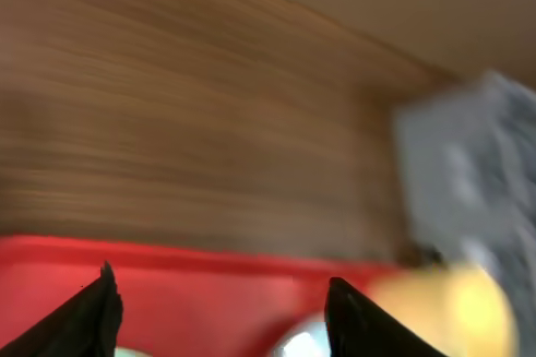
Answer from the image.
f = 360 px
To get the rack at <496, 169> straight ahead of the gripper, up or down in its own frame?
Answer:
down
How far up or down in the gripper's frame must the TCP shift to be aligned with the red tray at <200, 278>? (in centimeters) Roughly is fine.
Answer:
11 cm down
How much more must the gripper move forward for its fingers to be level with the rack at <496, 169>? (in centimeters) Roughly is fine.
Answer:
22 cm
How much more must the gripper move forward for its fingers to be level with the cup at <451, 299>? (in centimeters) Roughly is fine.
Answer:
13 cm
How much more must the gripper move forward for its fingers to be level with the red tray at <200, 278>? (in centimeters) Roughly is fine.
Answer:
13 cm
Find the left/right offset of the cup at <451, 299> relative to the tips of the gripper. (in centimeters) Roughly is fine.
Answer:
17 cm right
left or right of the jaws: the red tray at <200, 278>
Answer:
left
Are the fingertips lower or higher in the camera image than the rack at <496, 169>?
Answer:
lower
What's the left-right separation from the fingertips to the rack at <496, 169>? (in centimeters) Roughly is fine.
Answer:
25 cm right
